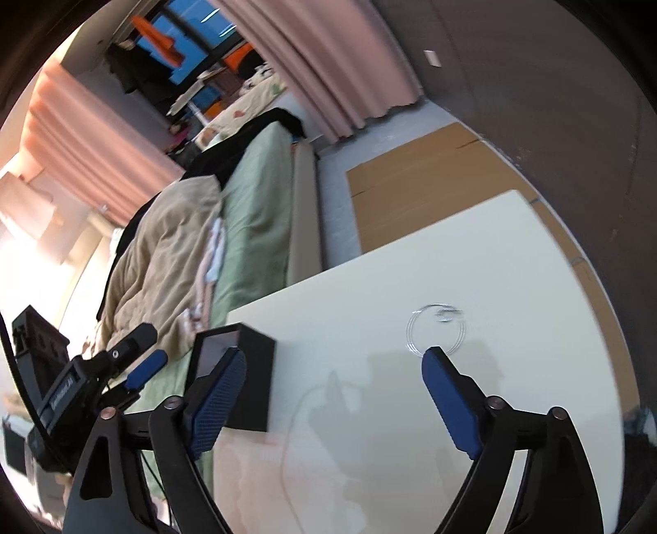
point (546, 332) camera distance ... 14.3 centimeters
point (373, 290) camera distance ... 26.2 centimeters
point (446, 307) camera distance ... 20.7 centimeters
point (267, 414) camera distance ... 25.4 centimeters
point (353, 309) camera distance ... 26.5 centimeters
point (293, 410) camera distance ... 24.1 centimeters
range point (446, 307) to point (384, 359) ... 7.3 centimeters
